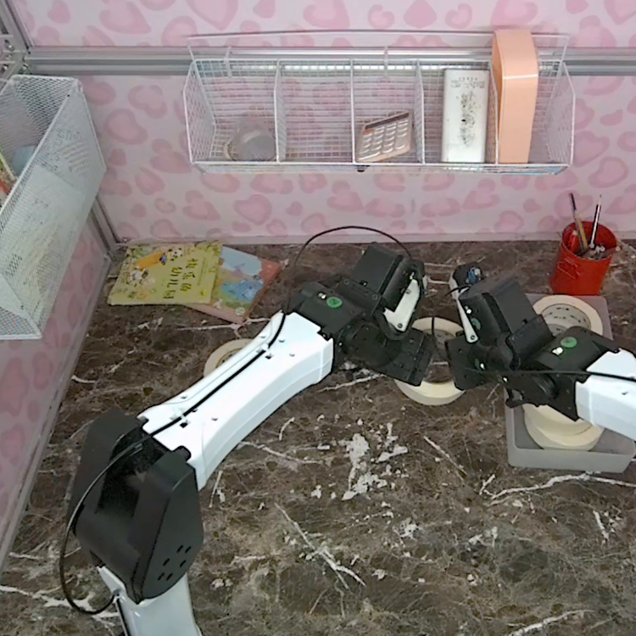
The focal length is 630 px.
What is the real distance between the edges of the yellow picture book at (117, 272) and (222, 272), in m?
0.202
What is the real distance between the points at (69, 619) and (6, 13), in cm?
82.9
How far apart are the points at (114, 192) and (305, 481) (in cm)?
65.9
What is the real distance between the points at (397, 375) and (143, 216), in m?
0.718
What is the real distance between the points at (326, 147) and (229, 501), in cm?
61.3
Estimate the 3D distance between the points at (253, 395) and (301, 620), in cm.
43.4
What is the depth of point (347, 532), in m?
0.876
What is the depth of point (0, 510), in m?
0.932
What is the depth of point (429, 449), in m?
0.957
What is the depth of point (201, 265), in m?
1.185
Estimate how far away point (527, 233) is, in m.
1.271
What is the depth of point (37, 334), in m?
0.812
